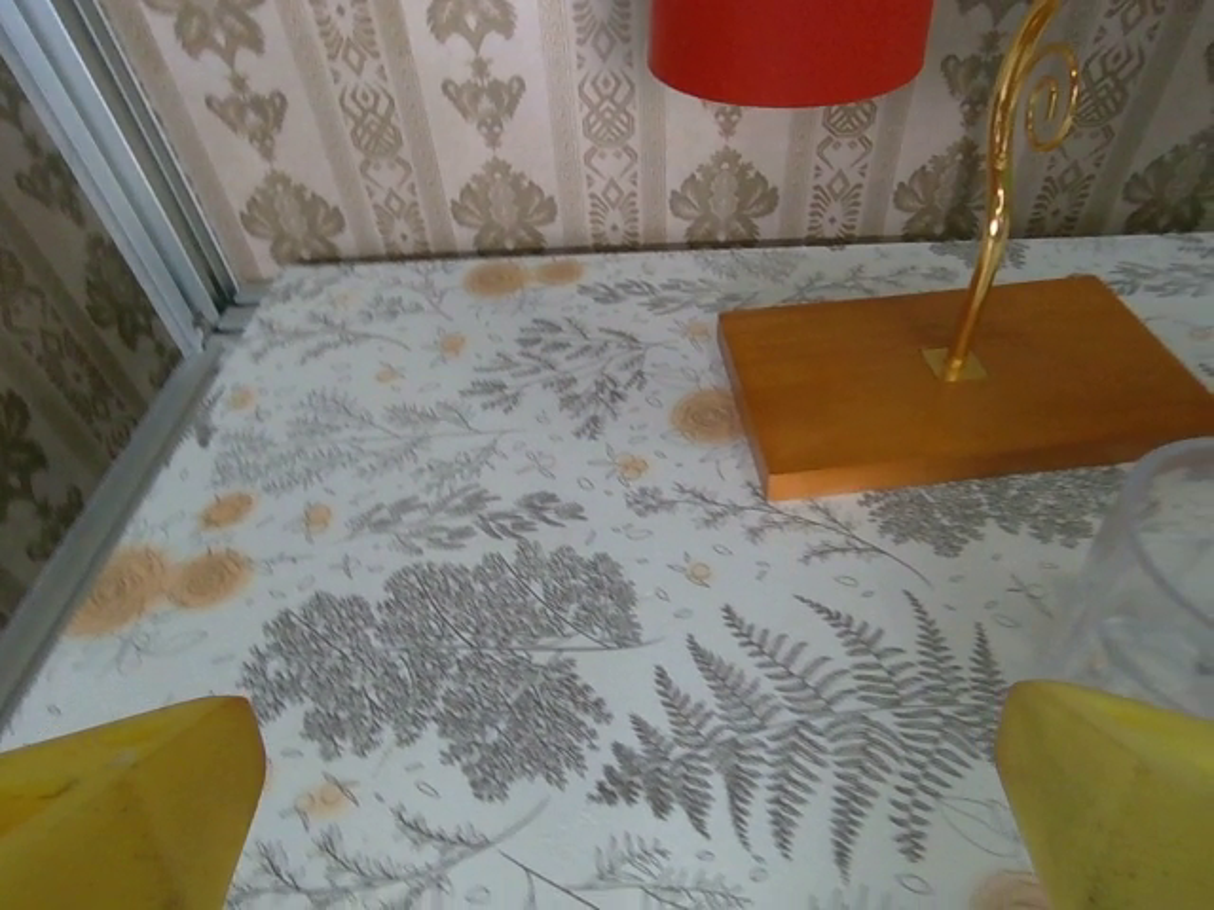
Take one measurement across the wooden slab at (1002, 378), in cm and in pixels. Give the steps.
Physical size ≈ 21.1 cm
Edges: (740, 407), (1174, 359)
Apparent size = sqrt((1174 - 740)^2 + (407 - 359)^2) = 437 px
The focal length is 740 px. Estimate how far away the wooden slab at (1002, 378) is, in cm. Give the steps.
Depth = focal length * physical size / apparent size = 740 * 21.1 / 437 = 35.7 cm
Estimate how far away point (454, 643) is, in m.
0.289
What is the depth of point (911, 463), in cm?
32.1
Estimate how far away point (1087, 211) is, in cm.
46.7
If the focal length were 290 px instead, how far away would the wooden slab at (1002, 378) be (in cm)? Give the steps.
Depth = focal length * physical size / apparent size = 290 * 21.1 / 437 = 14.0 cm
